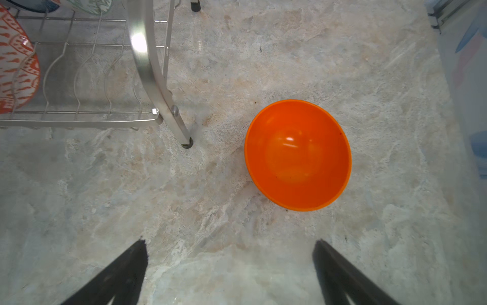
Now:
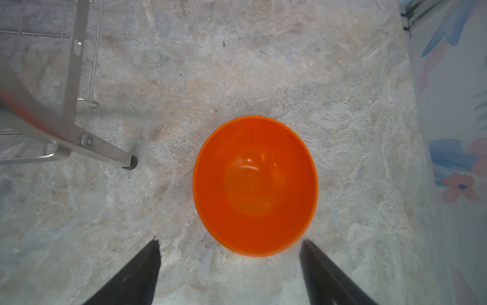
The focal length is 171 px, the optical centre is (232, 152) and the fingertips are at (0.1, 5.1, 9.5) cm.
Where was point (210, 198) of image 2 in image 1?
[257, 165]
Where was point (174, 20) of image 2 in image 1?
[220, 33]
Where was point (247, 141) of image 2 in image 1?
[286, 120]
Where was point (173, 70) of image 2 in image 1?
[219, 71]
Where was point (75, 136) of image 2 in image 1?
[170, 106]
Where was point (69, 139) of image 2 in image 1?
[169, 106]
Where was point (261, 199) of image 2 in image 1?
[300, 169]
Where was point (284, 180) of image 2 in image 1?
[319, 154]
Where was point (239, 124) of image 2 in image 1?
[279, 106]
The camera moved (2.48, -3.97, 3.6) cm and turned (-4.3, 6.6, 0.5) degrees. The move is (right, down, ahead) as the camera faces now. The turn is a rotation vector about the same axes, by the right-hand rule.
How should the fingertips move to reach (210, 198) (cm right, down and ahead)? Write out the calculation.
Match in image 1: (257, 165)
Lens distortion: small
Corrected for the turn = (257, 165) rotated by (4.3, -6.6, -0.5) degrees = (237, 152)
Disparity in y = 152 - 198 = -46 px
Pixels from centre = 152 - 152 = 0 px
Depth = (focal length * move down - pixels from centre * move ahead) / disparity = (171 * (-3.97) - 0 * 3.6) / (-46) = (-678.87 - 0) / (-46) = -678.87 / (-46) = 14.8 cm
Right of the camera ~ -1.9 cm
Down from the camera ~ 3.7 cm
From the fingertips = (right, down, depth) - fingertips = (-1.9, 3.7, 14.8) - (0.1, 5.1, 9.5) = (-2.0, -1.4, 5.3) cm
Would the fingertips close on that exact spot? no
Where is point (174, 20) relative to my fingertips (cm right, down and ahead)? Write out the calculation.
Match in image 1: (220, 33)
Lens distortion: small
Corrected for the turn = (220, 33) rotated by (4.3, -6.6, -0.5) degrees = (197, 11)
Disparity in x = 197 - 174 = 23 px
Pixels from centre = 197 - 232 = -35 px
Depth = (focal length * move right - pixels from centre * move ahead) / disparity = (171 * 2.48 - (-35) * 3.6) / 23 = (424.08 - (-126)) / 23 = 550.08 / 23 = 23.9 cm
Right of the camera ~ -8.2 cm
Down from the camera ~ -17.3 cm
From the fingertips = (right, down, depth) - fingertips = (-8.2, -17.3, 23.9) - (0.1, 5.1, 9.5) = (-8.3, -22.4, 14.4) cm
Would the fingertips close on that exact spot? no
